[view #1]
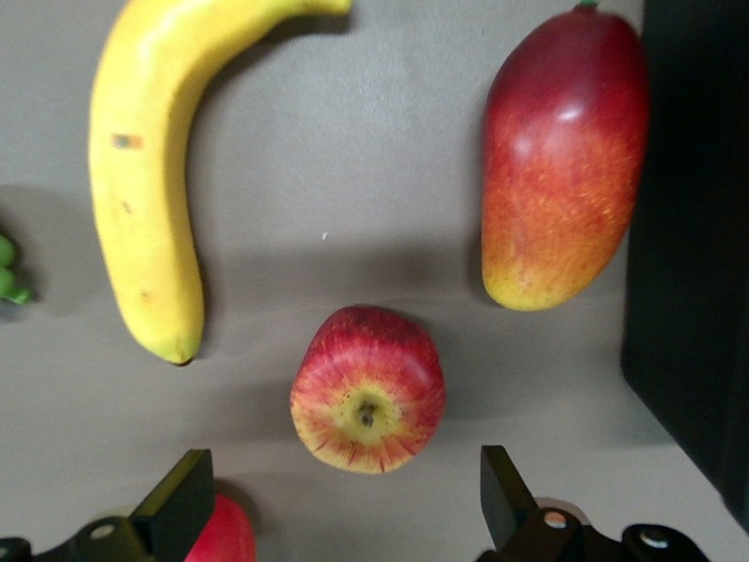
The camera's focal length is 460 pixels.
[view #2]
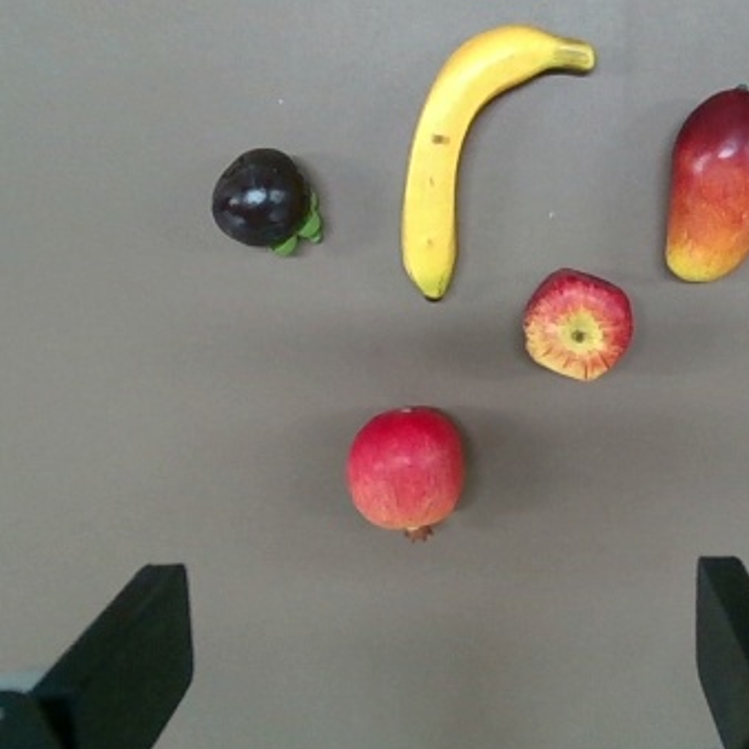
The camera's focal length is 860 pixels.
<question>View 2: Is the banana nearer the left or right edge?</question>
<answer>Right.</answer>
